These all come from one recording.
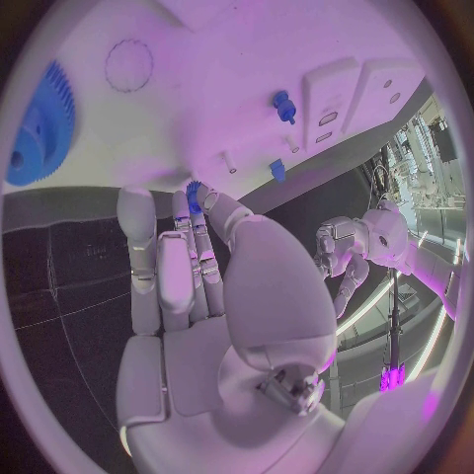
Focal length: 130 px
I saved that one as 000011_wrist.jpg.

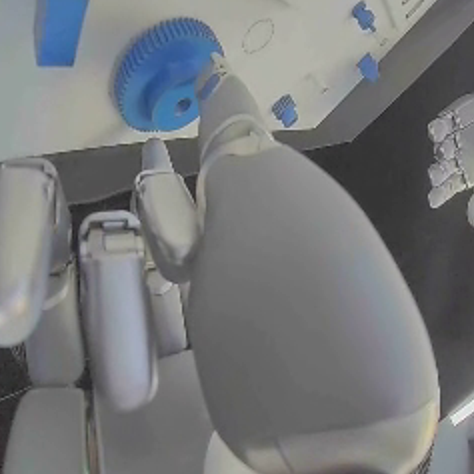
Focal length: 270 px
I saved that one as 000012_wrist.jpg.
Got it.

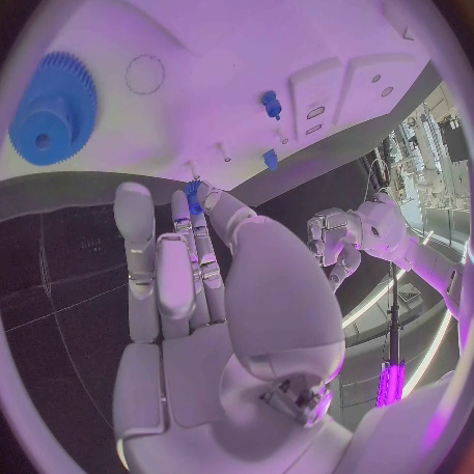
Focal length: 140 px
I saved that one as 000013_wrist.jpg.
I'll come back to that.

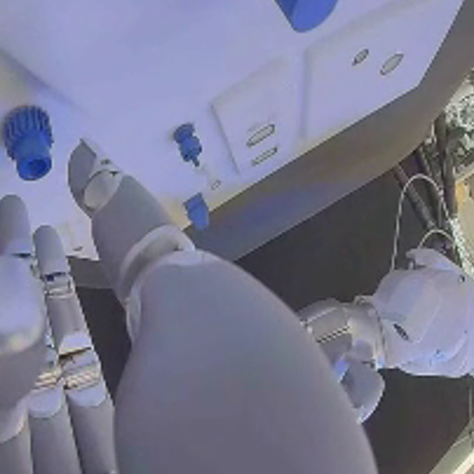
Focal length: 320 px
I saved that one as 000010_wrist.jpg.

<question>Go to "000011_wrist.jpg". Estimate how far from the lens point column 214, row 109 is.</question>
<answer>The range from the camera to point column 214, row 109 is 0.075 metres.</answer>
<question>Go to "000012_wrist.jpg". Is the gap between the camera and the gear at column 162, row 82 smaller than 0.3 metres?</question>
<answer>Yes</answer>
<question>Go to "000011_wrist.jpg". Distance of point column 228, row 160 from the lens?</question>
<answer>The distance from the camera to point column 228, row 160 is 0.125 metres.</answer>
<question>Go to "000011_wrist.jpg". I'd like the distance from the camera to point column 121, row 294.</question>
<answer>Measured from the camera, point column 121, row 294 is 0.480 metres away.</answer>
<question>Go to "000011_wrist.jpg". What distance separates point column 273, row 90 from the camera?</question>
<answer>Relative to the camera, point column 273, row 90 sits at a depth of 0.071 metres.</answer>
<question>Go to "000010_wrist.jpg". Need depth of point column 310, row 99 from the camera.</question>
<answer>Point column 310, row 99 appears at a camera distance of 0.235 metres.</answer>
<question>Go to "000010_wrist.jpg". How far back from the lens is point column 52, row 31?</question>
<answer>Point column 52, row 31 lies at roughly 0.083 metres from the camera.</answer>
